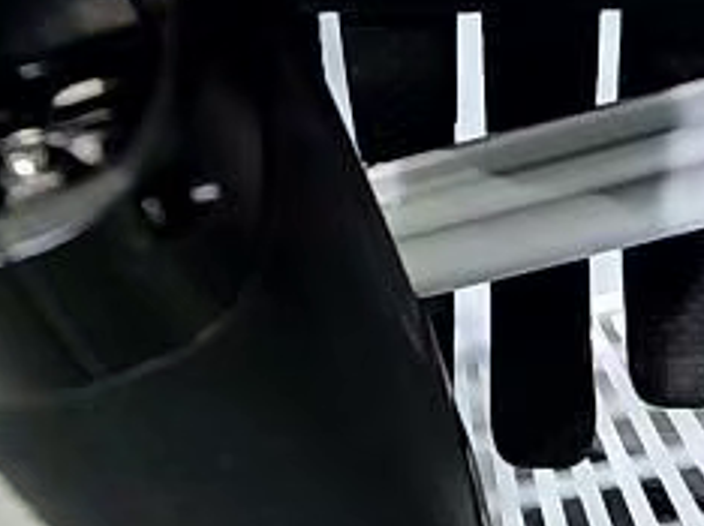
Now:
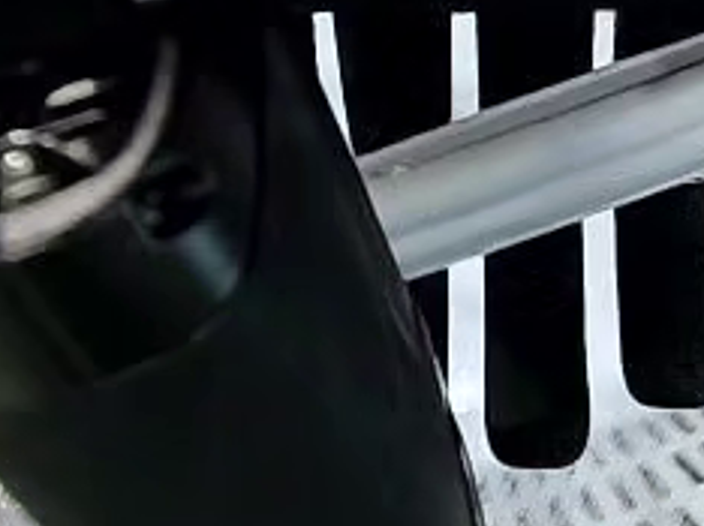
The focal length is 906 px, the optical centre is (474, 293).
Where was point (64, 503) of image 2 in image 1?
on the gripper
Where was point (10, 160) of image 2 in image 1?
on the gripper
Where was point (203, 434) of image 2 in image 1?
on the gripper
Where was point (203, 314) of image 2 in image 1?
on the gripper
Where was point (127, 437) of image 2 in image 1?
on the gripper
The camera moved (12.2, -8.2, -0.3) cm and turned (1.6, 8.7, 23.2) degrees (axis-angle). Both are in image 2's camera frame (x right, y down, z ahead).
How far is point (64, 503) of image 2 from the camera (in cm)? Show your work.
Same point in image 1: it moves with the camera, so can't triangulate
Estimated depth: about 6.5 cm
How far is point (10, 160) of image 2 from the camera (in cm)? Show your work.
Same point in image 1: it moves with the camera, so can't triangulate
Estimated depth: about 5.2 cm
